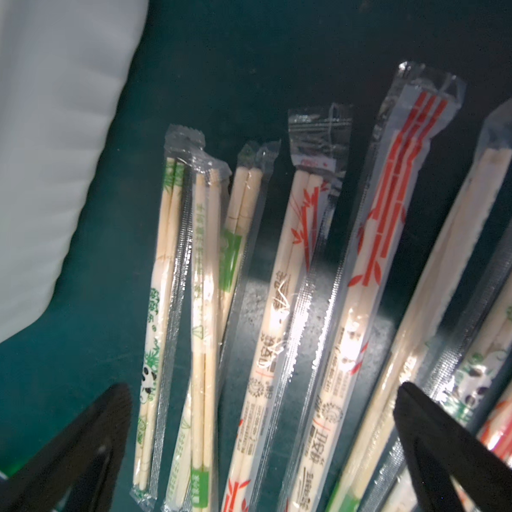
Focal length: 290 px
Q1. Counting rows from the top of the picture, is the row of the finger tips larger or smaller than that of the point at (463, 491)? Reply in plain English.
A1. The row number is smaller for the finger tips.

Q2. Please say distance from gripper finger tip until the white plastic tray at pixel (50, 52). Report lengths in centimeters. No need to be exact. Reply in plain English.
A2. approx 13 centimeters

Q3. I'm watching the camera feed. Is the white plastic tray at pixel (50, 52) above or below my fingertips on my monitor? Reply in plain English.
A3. In the picture, the white plastic tray at pixel (50, 52) is above the fingertips.

